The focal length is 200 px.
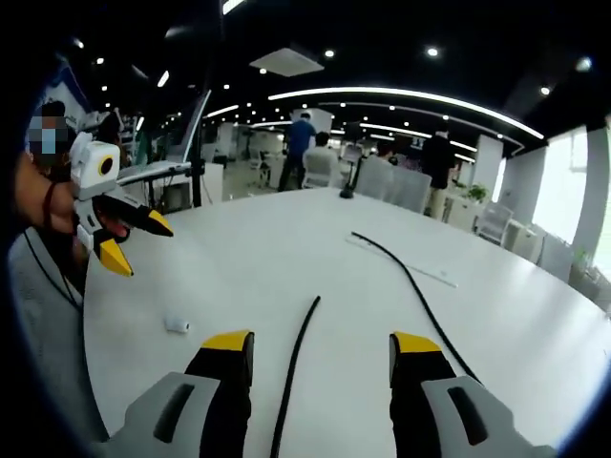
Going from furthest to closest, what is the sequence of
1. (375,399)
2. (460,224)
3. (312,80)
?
(312,80), (460,224), (375,399)

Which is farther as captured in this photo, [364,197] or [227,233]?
[364,197]

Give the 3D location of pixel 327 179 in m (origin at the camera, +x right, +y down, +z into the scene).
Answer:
(0.185, -0.812, 2.746)

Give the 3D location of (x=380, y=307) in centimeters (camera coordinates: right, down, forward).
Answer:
(10.2, 10.8, 28.9)

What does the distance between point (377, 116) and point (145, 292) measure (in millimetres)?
6352

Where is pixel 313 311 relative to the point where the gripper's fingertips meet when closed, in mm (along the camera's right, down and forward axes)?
(-5, 39, 138)

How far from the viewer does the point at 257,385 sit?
0.509ft

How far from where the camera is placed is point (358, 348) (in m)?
0.21

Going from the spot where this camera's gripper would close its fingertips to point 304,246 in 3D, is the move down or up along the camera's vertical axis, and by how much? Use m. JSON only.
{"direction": "up", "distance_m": 0.043}

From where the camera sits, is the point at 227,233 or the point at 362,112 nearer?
the point at 227,233

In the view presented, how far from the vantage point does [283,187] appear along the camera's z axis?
3883mm

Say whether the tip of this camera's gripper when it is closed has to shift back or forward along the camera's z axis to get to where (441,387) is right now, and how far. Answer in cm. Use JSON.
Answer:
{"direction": "back", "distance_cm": 8.0}

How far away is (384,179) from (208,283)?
115.5 cm

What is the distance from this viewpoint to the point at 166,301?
8.81 inches

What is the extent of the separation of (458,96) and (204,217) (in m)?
4.45

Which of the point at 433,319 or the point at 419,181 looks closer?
the point at 433,319

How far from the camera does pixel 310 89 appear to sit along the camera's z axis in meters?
3.79

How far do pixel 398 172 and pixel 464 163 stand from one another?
524.2 centimetres

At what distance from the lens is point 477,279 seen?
1.295 ft

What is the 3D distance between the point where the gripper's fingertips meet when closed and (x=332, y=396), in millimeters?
100

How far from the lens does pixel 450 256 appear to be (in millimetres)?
502

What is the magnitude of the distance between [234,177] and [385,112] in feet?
15.11

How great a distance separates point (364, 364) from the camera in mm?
193

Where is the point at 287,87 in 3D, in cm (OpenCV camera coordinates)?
(-67.1, -376.8, 400.3)

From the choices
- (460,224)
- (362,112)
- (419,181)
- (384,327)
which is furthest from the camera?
(362,112)

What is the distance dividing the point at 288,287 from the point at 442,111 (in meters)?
5.88

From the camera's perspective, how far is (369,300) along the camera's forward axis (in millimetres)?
304
